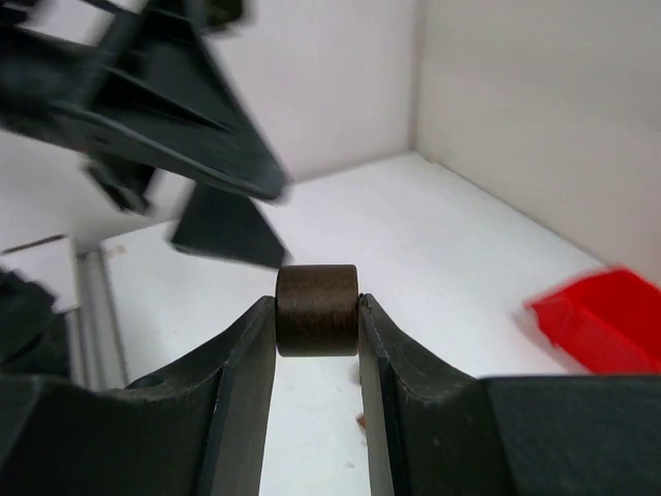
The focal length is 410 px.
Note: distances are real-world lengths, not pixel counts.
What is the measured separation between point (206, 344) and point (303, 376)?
1.361 feet

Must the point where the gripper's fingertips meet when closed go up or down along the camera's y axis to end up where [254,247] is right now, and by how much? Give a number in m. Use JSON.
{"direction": "up", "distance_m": 0.021}

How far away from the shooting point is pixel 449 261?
0.65m

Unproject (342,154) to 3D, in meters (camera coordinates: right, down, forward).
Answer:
(0.021, -0.212, 0.897)

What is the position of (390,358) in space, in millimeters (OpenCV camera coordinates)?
(12, 23, 87)

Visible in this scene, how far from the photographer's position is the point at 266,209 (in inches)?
30.81

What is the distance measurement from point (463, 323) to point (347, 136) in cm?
49.9

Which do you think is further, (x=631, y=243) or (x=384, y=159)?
(x=384, y=159)

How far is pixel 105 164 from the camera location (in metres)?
0.18

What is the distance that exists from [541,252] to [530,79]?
281 millimetres

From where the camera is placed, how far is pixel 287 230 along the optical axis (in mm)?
725

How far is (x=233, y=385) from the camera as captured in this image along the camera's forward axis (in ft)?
0.28

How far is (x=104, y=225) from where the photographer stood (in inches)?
28.81

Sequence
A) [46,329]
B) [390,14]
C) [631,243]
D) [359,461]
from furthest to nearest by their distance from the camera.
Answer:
[390,14], [631,243], [46,329], [359,461]

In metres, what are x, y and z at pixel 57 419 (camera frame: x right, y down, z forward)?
(-0.026, 0.016, 0.037)

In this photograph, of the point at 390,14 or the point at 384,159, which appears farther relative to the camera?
the point at 384,159

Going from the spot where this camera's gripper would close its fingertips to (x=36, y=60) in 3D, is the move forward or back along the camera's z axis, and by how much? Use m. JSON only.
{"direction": "forward", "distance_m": 0.045}

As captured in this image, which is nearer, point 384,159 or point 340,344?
point 340,344

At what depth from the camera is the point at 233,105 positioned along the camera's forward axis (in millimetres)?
168

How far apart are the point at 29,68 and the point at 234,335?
18.6 centimetres

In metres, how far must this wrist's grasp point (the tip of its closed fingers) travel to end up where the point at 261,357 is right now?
0.04

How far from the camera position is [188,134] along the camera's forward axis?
0.533ft

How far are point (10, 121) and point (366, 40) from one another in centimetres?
71.0

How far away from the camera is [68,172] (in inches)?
25.90

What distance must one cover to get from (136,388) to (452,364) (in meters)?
0.48

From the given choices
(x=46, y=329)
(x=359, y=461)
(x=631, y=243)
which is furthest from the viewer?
(x=631, y=243)

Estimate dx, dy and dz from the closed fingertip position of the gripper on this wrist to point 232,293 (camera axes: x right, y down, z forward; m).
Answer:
(-0.143, 0.045, 0.456)
